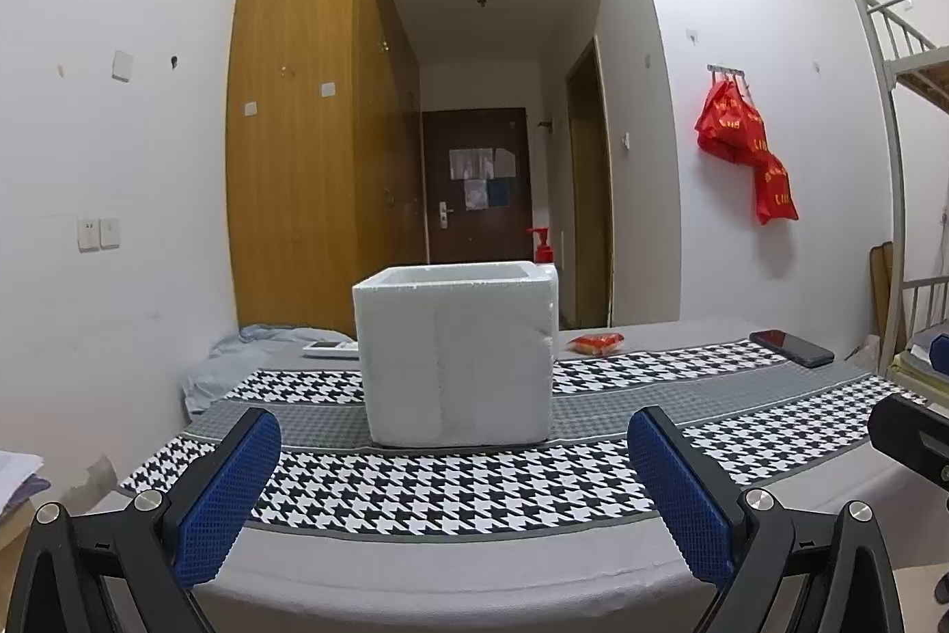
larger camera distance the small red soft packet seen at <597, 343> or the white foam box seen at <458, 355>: The small red soft packet
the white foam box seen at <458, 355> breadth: 18 cm
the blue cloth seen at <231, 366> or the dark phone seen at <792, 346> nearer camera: The dark phone
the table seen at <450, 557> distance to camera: 24 cm
